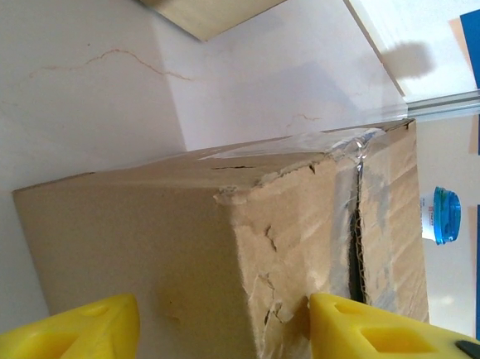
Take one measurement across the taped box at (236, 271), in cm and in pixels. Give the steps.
Actual size ≈ 19.4 cm
Endpoints: (46, 301), (421, 242)
Size in the image = √((421 − 46)² + (301 − 242)²) = 380 px
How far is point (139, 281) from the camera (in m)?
0.101
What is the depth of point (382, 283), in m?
0.129
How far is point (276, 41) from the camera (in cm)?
36.6
